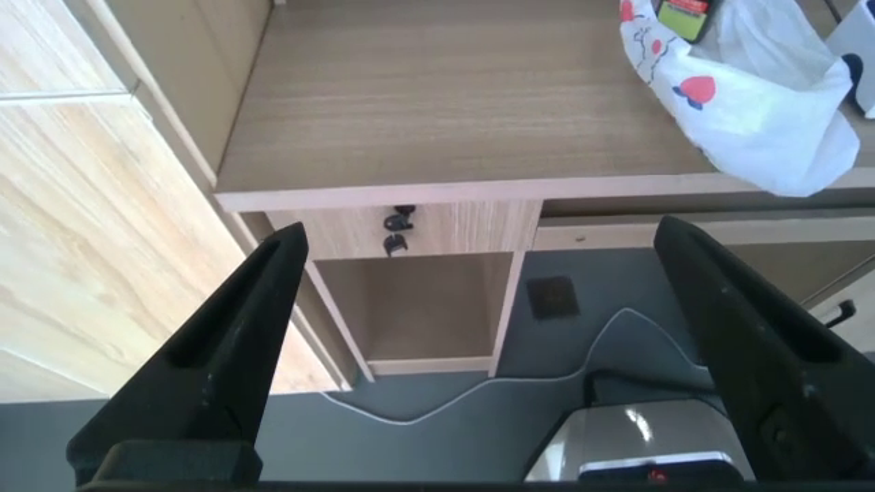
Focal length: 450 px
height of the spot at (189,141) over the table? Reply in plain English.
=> Its height is 4.7 cm.
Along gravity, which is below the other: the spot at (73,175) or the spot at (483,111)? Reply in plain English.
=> It's the spot at (483,111).
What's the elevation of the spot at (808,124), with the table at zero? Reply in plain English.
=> It's 6.5 cm up.
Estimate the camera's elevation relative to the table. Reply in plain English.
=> It's 31.6 cm up.
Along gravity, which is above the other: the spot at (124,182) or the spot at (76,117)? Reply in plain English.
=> The spot at (76,117) is higher.
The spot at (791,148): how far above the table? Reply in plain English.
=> It's 5.3 cm up.
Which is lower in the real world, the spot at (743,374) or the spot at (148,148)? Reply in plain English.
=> It's the spot at (148,148).
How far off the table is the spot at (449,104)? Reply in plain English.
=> It's 0.0 cm up.
